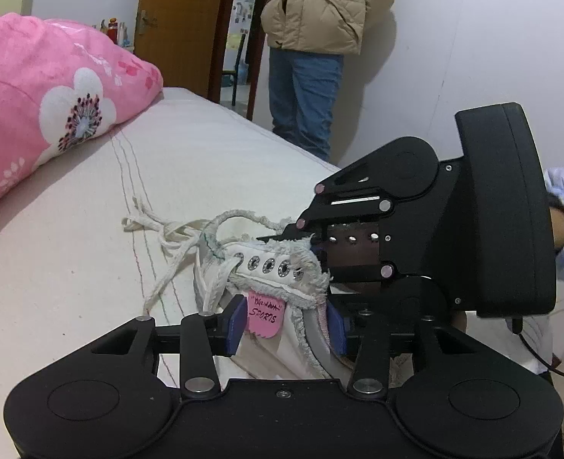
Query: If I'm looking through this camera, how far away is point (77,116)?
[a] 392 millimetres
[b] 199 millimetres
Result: [a] 392 millimetres
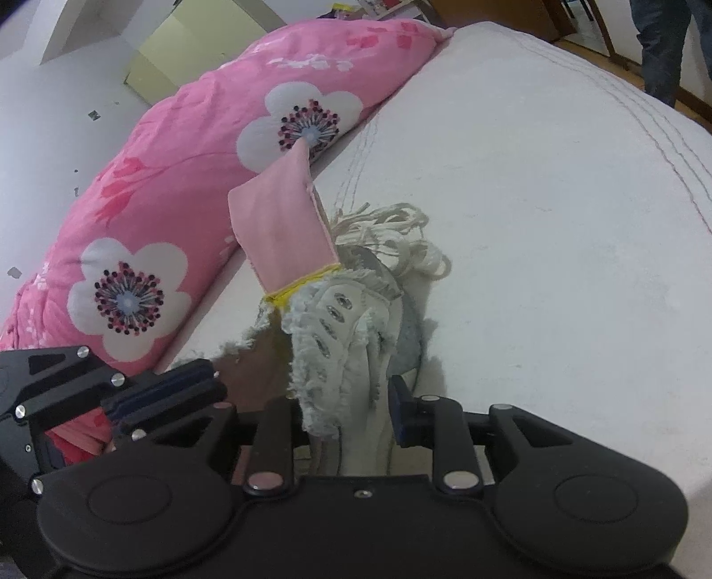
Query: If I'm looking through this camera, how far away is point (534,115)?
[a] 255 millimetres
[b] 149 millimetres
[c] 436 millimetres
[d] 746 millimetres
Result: [a] 255 millimetres
